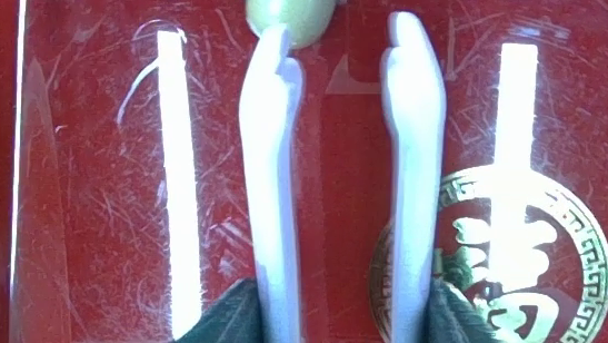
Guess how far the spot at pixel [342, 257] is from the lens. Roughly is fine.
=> Roughly 0.16 m.
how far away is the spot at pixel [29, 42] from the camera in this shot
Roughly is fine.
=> Roughly 0.16 m.
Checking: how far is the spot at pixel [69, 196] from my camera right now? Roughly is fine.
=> Roughly 0.17 m.
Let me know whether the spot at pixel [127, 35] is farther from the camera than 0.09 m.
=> Yes.
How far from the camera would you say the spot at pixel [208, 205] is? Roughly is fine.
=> Roughly 0.16 m.
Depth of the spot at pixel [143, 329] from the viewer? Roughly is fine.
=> Roughly 0.17 m.
